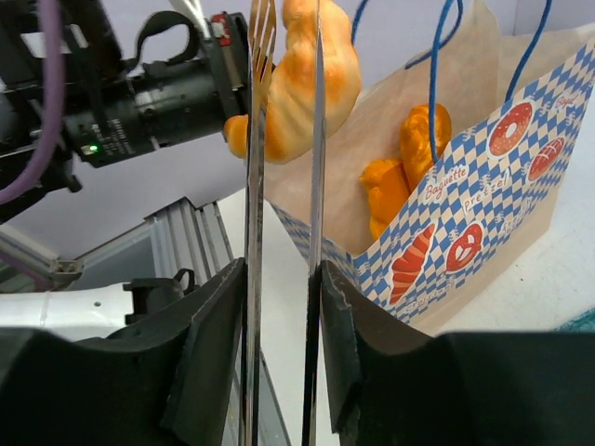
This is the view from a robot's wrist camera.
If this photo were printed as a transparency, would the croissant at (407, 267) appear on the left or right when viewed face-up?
right
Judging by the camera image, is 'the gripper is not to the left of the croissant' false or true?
false
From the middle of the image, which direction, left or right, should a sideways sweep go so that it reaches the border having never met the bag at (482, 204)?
left
